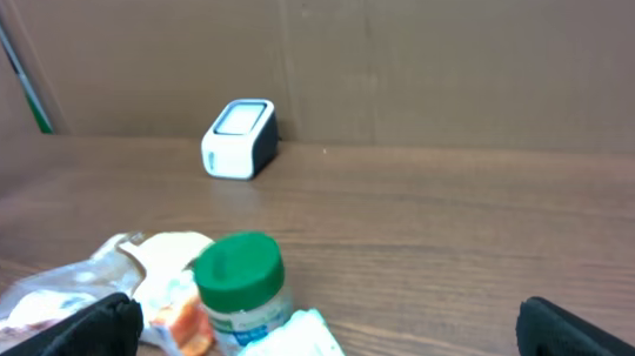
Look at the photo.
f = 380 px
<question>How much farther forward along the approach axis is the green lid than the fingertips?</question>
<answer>For the fingertips to be even with the green lid, the arm must advance 14.9 cm.</answer>
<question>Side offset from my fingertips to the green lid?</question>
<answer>In the left-right direction, the green lid is displaced from the claw by 7.1 cm left.</answer>
